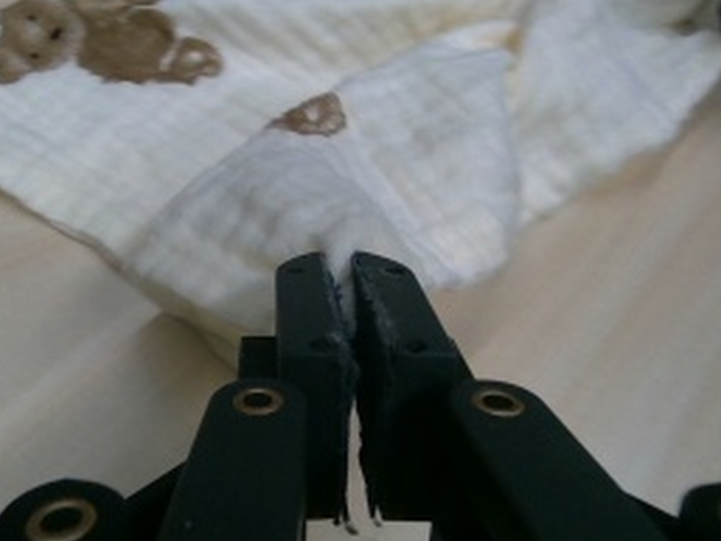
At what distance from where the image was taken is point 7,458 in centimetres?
12.7

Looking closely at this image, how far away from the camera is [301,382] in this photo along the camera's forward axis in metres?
0.077

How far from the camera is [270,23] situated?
0.205 metres

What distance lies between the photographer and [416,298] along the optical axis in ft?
0.303

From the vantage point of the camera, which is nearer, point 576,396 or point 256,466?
point 256,466

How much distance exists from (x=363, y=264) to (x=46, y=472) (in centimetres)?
8.7

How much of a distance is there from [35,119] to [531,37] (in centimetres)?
16.0

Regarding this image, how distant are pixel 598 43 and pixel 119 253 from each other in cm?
17.4

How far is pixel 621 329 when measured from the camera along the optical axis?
0.191 m

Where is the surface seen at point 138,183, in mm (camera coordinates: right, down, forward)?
(-65, -25, 171)

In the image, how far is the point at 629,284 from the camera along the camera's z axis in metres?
0.200

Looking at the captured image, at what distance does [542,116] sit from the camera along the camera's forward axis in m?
0.201

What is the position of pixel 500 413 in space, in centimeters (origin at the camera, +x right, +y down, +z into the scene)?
(1.6, 1.6, 7.2)

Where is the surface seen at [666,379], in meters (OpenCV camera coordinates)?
(0.087, 0.031, 0.186)

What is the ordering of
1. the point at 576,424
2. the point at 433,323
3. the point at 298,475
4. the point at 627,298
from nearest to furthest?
the point at 298,475 < the point at 433,323 < the point at 576,424 < the point at 627,298

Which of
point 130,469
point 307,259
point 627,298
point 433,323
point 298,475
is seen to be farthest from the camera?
point 627,298

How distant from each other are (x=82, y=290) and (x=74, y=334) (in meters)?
0.013

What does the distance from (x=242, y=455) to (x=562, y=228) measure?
166 millimetres

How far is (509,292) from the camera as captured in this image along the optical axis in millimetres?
186

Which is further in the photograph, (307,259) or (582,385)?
(582,385)

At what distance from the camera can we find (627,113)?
0.208 metres

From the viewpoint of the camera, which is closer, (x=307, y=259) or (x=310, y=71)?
(x=307, y=259)

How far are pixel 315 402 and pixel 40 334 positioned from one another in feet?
0.319
